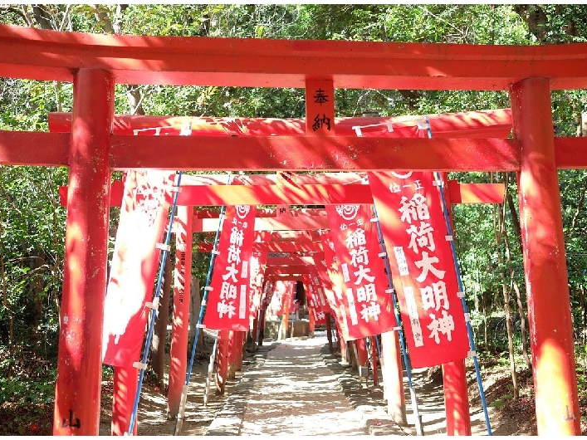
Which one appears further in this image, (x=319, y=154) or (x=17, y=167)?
(x=17, y=167)

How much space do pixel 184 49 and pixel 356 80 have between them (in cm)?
135

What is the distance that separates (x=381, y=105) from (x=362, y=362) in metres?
6.49

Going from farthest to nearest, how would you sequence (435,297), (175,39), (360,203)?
(360,203)
(435,297)
(175,39)

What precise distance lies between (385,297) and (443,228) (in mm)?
2491

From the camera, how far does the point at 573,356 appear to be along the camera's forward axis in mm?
4527

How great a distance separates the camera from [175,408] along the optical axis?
34.4ft

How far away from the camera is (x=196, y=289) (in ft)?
56.9

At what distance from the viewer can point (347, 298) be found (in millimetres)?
8044

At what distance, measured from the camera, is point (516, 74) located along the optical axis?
475 centimetres

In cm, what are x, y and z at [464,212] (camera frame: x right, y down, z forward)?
(392, -18, 1386)

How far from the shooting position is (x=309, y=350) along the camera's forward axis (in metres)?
27.9

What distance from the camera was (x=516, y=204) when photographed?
540 inches

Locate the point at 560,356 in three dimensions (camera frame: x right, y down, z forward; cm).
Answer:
(198, 101, 447)

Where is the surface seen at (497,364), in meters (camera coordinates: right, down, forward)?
(4.38, 3.11, 12.98)

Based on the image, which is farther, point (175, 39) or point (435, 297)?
point (435, 297)

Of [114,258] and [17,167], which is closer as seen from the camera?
[114,258]

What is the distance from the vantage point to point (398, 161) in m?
4.70

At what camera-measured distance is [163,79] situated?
15.5 feet

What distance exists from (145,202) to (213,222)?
5.84 meters

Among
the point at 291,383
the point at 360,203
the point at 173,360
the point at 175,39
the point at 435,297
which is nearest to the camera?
the point at 175,39

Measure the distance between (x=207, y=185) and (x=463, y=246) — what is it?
21.9ft

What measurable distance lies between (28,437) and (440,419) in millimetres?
7536
